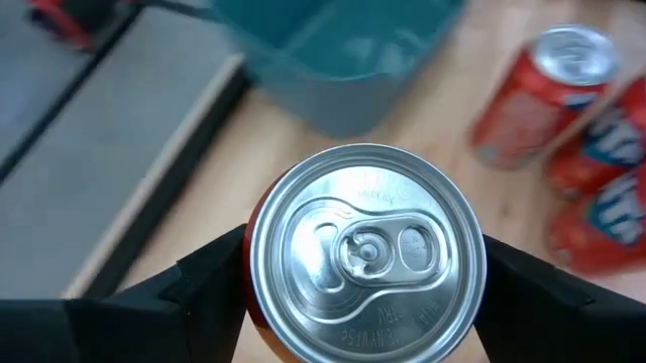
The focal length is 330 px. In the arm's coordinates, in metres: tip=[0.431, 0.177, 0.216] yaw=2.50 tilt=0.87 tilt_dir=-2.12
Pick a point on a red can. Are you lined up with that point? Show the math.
Red can: at (366, 247)
Where the gripper would land if lowered straight down: (356, 241)
Offset right in the image ≈ 0.004 m
Offset up in the image ≈ -0.012 m
Image right, in the arm's axes = (cos(yaw), sin(yaw)) = (cos(2.50), sin(2.50)) = (-0.801, 0.598)
Image up, in the arm's axes = (-sin(yaw), cos(yaw)) = (-0.598, -0.801)
Move = offset right × image right + offset up × image up = 0.004 × (-0.801, 0.598) + (-0.012) × (-0.598, -0.801) = (0.004, 0.012) m
Goal = tip + move = (0.431, 0.177) + (0.004, 0.012) = (0.435, 0.189) m
Distance to move = √(0.004² + 0.012²) = 0.013 m
Lined up (within 0.02 m)? 0.013 < 0.02, so yes
